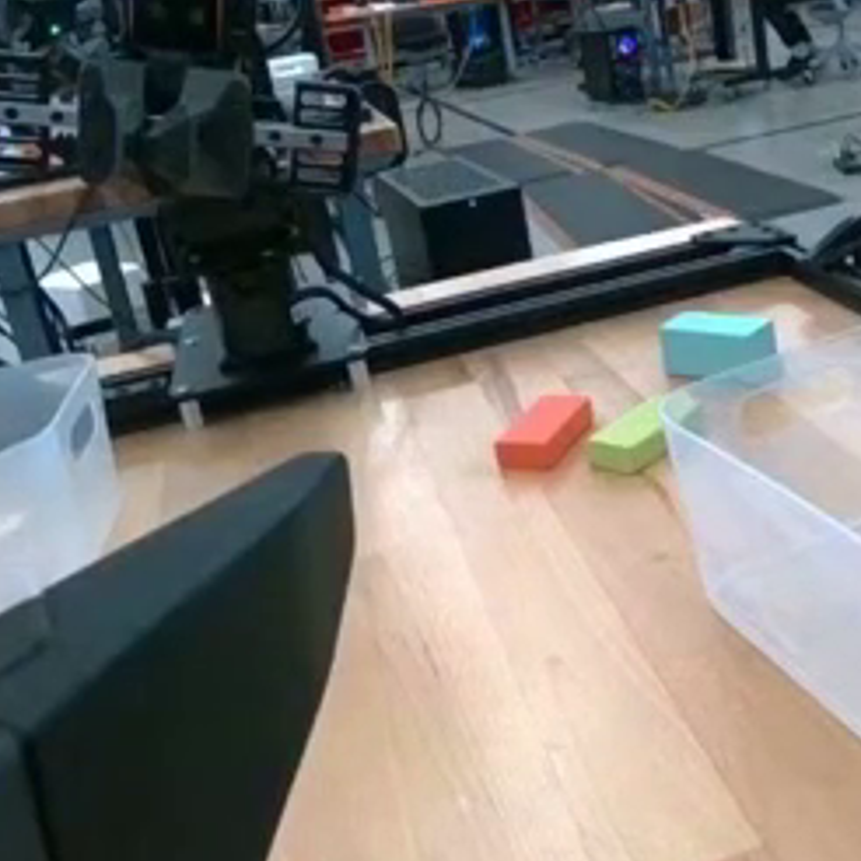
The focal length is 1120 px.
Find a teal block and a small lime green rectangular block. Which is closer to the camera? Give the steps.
Teal block: at (691, 334), depth ≈ 64.5 cm
Small lime green rectangular block: at (631, 442), depth ≈ 54.8 cm
Depths: 54.8 < 64.5
Answer: small lime green rectangular block
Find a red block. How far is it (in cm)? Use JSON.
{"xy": [551, 425], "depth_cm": 57.9}
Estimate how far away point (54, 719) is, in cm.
6.2
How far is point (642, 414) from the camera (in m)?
0.579
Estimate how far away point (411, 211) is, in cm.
265.3
